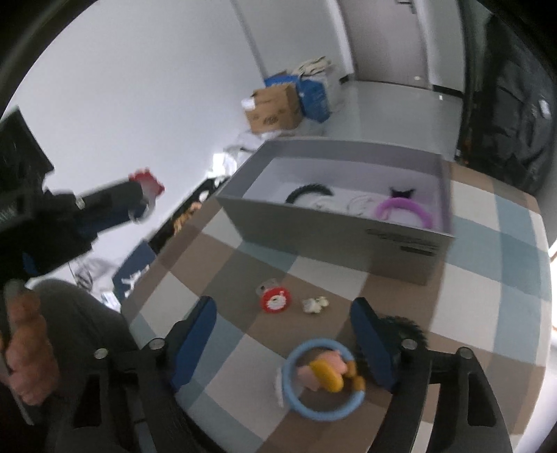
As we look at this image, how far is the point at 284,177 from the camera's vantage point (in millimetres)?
253

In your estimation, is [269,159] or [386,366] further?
[269,159]

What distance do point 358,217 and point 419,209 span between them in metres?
0.102

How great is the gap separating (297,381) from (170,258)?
201mm

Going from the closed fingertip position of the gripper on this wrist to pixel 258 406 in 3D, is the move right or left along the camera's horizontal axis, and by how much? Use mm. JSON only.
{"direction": "left", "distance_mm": 20}

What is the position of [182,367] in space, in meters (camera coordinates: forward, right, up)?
(0.069, -0.041, -0.051)

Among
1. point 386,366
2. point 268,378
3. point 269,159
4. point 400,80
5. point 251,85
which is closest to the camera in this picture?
point 386,366

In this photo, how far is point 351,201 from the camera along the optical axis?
0.213 metres

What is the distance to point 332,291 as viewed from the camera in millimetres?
165

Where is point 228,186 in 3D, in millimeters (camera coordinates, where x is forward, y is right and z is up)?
(185, -51, 50)

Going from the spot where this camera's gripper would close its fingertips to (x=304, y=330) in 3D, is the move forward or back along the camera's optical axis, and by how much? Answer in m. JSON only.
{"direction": "forward", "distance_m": 0.023}

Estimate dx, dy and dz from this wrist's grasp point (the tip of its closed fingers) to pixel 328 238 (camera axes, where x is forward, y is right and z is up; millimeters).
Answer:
(23, 30, 39)

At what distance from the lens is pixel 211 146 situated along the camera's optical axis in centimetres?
101.1

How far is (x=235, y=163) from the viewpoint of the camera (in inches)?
39.77

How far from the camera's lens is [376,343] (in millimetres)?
76

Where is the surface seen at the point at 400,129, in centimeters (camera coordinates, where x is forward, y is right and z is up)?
(103.8, 70.4, 68.2)

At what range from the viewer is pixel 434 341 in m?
0.115

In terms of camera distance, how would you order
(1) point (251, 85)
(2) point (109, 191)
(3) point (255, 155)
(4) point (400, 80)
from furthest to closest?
(4) point (400, 80), (1) point (251, 85), (3) point (255, 155), (2) point (109, 191)

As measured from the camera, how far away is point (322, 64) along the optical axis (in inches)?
39.46

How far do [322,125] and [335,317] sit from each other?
1239 millimetres

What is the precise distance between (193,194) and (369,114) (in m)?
1.263

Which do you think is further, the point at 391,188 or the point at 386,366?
the point at 391,188

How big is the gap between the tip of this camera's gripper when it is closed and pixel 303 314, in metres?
0.039

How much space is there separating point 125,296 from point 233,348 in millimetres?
764

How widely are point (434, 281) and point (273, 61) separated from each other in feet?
5.169

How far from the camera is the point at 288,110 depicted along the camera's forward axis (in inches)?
37.00

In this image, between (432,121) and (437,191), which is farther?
(432,121)
